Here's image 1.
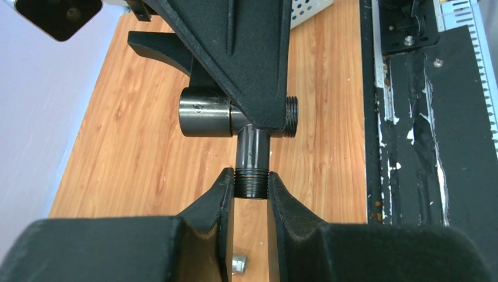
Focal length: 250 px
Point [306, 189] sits 14.1 inches from the camera.
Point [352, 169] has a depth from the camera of 13.4 inches.
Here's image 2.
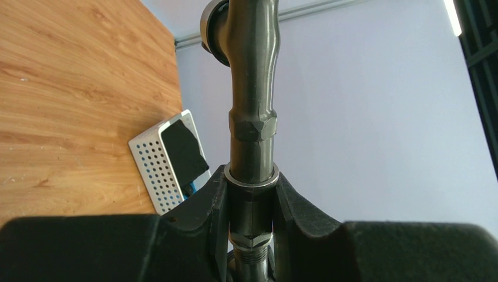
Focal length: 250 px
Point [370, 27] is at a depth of 33.7 inches.
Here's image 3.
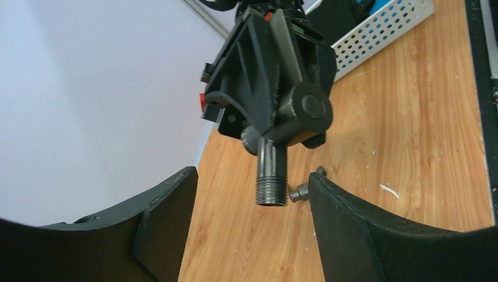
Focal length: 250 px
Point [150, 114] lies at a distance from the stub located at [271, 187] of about 27.8 inches.
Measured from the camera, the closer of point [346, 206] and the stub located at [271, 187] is point [346, 206].
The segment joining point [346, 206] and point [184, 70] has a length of 34.0 inches.
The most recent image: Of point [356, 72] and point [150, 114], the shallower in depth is point [356, 72].
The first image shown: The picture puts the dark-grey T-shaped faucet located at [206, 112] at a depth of 5.5 inches.
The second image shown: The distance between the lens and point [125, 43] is 24.1 inches.
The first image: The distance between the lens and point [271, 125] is 4.1 inches.
